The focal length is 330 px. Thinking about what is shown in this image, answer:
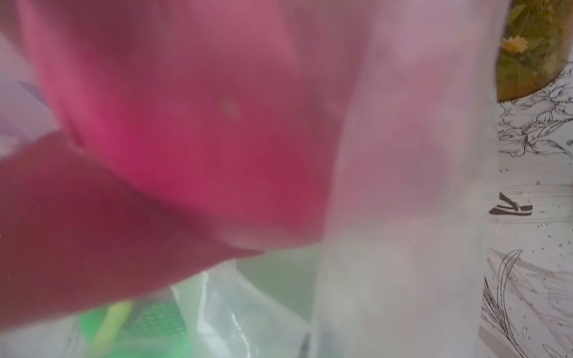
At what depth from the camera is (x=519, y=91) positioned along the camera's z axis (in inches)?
12.12

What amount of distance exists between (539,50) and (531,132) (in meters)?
0.07

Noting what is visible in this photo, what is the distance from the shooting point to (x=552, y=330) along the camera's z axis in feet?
0.70

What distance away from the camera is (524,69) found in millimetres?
289

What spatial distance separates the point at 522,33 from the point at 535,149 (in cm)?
9.9

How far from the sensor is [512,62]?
0.29 m

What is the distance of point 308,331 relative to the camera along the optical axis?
0.24 meters

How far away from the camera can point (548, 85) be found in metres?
0.31

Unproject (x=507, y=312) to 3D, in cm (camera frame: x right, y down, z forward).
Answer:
(16.6, 9.3, 23.0)

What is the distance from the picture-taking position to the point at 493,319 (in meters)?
0.23

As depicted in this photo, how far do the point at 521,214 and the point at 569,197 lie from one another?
0.04 m

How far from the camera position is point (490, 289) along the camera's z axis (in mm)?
242

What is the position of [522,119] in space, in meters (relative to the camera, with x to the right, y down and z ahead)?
(0.238, -0.056, 0.301)

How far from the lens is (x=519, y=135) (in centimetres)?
29.5

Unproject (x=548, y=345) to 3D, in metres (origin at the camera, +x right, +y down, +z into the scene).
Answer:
(0.181, 0.107, 0.209)
